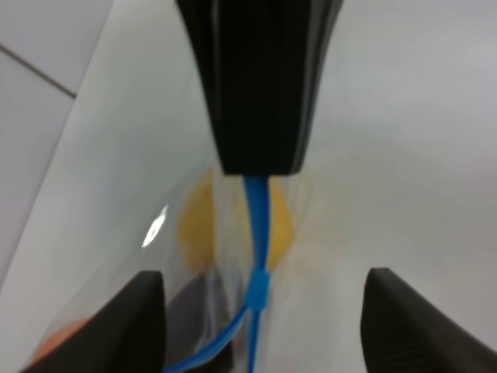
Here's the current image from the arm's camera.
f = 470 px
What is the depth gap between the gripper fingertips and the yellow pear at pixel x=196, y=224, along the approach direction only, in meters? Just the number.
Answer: 0.217
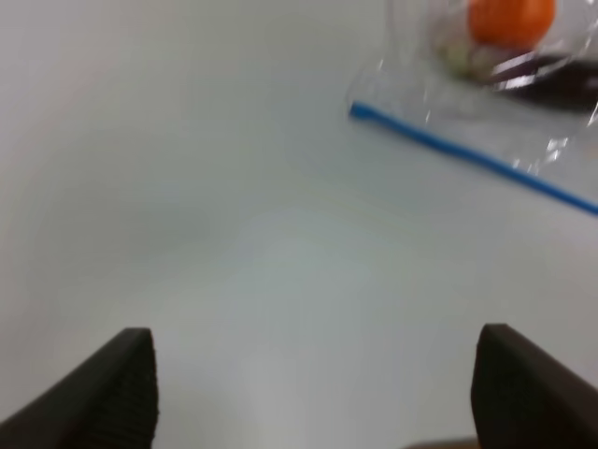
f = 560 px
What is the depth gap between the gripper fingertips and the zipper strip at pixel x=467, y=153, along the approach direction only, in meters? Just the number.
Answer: 0.332
